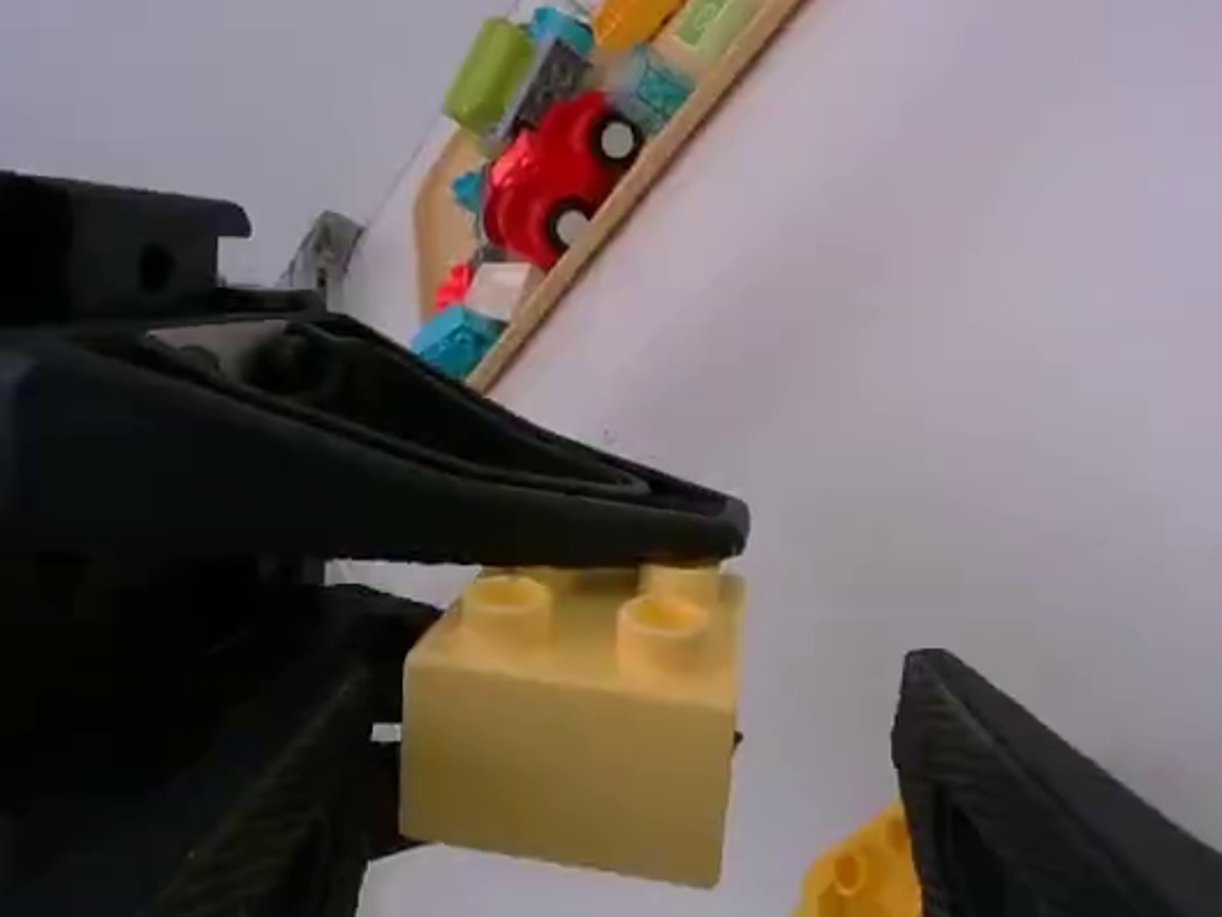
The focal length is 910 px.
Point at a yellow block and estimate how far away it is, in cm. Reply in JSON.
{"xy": [565, 781], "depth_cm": 8.6}
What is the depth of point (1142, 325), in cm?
21.9
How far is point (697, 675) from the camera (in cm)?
8.8
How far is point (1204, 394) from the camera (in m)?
0.201
